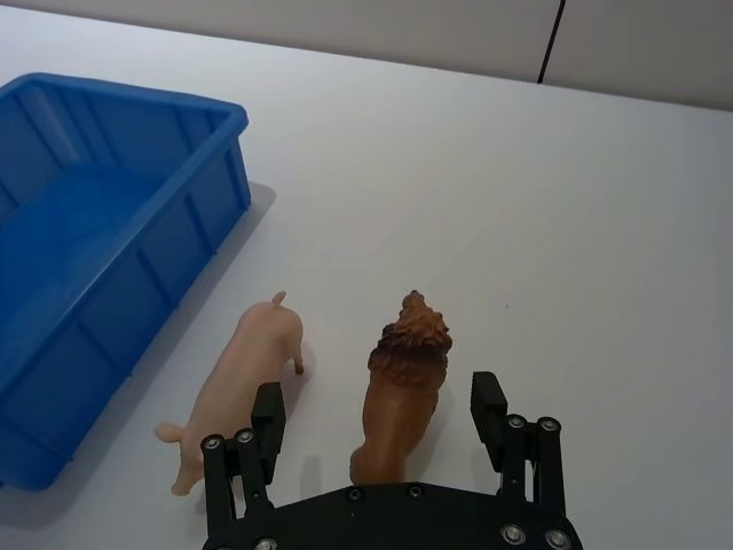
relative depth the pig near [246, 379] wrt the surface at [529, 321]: -74 mm.
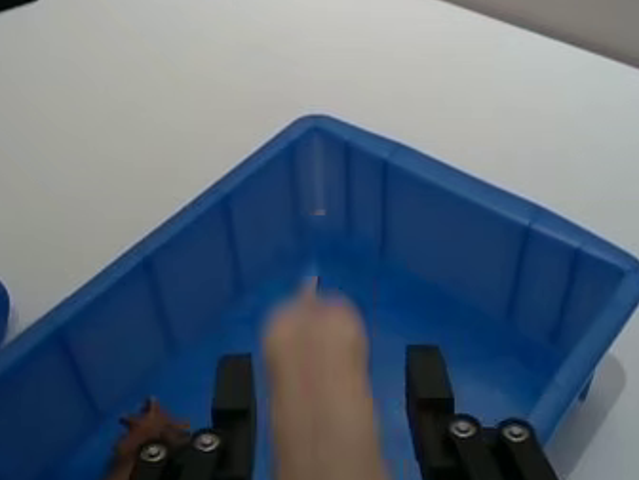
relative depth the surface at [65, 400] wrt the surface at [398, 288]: -69 mm.
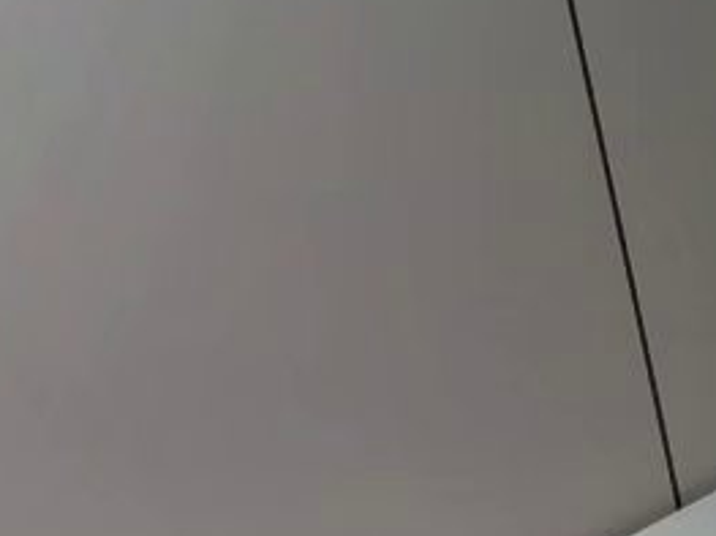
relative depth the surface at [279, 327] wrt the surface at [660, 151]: -88 mm.
